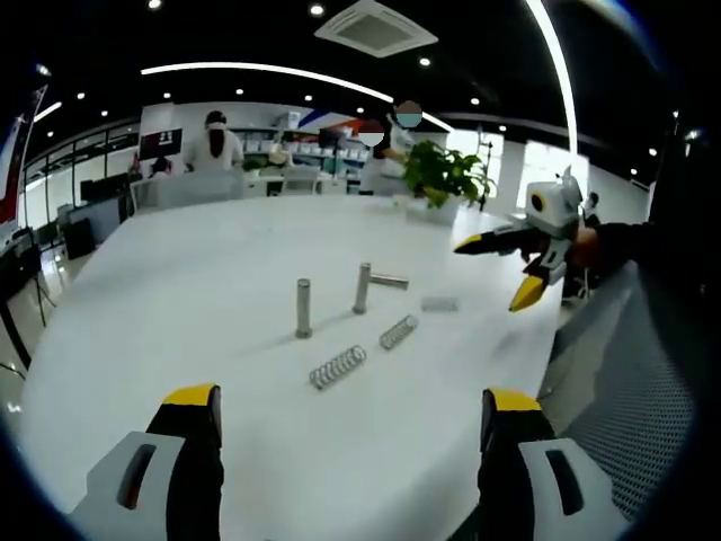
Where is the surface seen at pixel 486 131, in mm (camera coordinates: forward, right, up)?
(3937, 2807, 3251)

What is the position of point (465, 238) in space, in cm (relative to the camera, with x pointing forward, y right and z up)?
(73.0, 35.8, 13.7)

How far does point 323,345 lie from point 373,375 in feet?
0.19

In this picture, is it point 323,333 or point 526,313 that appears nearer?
point 323,333

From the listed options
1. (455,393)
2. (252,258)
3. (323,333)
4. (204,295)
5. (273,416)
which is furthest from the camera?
(252,258)

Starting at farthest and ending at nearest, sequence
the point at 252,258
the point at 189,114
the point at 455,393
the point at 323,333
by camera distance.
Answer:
the point at 189,114 > the point at 252,258 > the point at 323,333 > the point at 455,393

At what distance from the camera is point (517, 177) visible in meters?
3.78

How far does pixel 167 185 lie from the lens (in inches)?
32.86

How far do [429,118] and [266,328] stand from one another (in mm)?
5892

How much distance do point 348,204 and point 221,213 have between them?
1.829ft

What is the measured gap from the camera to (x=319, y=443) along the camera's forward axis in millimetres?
128

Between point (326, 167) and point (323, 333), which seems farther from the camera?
point (326, 167)

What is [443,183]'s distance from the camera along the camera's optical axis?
0.80 meters

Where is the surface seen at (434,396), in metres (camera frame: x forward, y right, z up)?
(0.174, 0.063, -0.096)

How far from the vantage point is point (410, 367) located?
7.97 inches

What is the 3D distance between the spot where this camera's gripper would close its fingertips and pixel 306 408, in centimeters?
6.5

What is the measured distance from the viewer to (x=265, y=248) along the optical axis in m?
0.43

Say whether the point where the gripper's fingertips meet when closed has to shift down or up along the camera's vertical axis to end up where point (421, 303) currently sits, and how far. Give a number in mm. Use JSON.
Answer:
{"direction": "up", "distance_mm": 27}

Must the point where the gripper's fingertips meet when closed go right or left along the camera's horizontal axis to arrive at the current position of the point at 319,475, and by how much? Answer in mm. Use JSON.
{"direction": "left", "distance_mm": 27}

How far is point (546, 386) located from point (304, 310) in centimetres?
28.0

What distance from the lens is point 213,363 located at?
6.75 inches

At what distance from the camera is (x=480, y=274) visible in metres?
0.44

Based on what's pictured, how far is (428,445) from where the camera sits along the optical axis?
13.1cm

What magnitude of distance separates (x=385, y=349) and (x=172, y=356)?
0.675ft

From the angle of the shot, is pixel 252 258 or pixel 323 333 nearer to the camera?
pixel 323 333

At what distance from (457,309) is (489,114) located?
5073mm

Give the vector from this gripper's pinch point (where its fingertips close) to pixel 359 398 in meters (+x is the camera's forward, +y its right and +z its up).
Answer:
(0.052, -0.002, -0.032)
